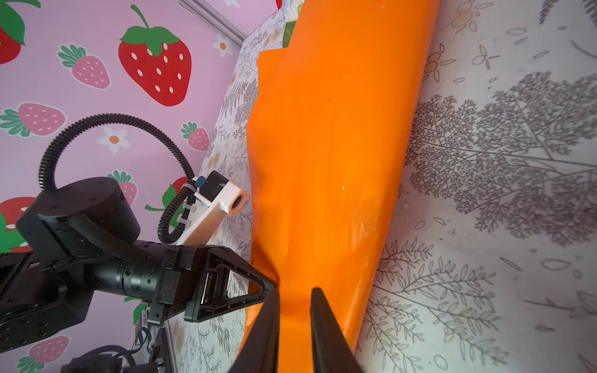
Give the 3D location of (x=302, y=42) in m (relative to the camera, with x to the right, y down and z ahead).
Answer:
(0.008, -0.141, 0.226)

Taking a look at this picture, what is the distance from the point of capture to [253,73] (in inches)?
19.20

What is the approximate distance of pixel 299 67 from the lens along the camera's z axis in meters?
0.227

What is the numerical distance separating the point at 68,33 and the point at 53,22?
0.025m

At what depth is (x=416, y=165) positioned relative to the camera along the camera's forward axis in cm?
15.8

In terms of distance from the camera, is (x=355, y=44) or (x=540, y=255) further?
(x=355, y=44)

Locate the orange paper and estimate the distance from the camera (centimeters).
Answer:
(339, 145), 16.8 centimeters

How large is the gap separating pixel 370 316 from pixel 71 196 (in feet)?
0.887

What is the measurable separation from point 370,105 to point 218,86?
25.14 inches

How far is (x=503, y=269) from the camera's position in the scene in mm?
110

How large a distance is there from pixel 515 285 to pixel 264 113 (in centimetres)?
27.1

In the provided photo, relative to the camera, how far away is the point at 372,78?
15.4cm

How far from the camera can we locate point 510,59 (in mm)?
133

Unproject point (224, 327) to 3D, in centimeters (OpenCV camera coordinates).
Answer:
(-10.0, 19.2, 29.6)

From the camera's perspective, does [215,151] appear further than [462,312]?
Yes

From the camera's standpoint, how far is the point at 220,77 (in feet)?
2.190

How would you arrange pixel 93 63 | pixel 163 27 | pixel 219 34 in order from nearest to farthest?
pixel 93 63 < pixel 163 27 < pixel 219 34

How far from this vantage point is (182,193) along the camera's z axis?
247mm
